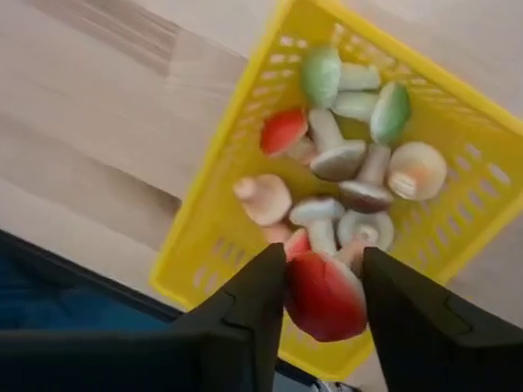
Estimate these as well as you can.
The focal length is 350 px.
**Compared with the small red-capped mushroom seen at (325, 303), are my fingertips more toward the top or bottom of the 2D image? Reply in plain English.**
The fingertips are nearer the top of the 2D image than the small red-capped mushroom seen at (325, 303).

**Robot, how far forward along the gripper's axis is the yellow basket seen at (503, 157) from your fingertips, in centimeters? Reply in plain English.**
Counting only the direction the gripper points, the yellow basket seen at (503, 157) is ahead of the jaw tips by 4.0 centimeters.

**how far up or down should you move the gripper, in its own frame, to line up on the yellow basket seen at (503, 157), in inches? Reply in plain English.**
The gripper's vertical error to the yellow basket seen at (503, 157), expressed in its own frame, is 0.9 inches up.

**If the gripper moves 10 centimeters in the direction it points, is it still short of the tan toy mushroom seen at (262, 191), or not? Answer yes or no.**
No.

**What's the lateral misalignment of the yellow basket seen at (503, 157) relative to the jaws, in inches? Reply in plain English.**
The sideways correction needed to align the end effector with the yellow basket seen at (503, 157) is 2.8 inches to the right.

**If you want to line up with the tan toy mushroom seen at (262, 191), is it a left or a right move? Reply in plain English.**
To bring the tool in line with the tan toy mushroom seen at (262, 191), nudge it left.

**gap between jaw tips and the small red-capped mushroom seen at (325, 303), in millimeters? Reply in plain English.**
Distance from the claw tips to the small red-capped mushroom seen at (325, 303) is estimated at 23 millimeters.

